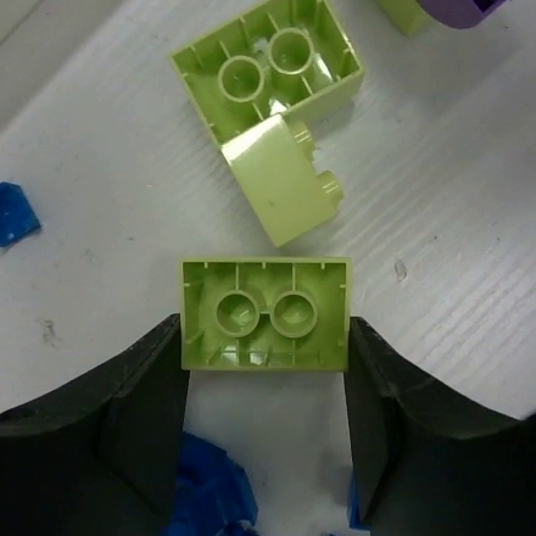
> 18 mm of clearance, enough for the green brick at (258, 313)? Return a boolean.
False
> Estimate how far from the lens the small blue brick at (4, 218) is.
Seen from the camera, the small blue brick at (4, 218) lies at a depth of 154 mm.
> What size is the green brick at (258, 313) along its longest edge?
Judging from the image, the green brick at (258, 313) is about 47 mm long.
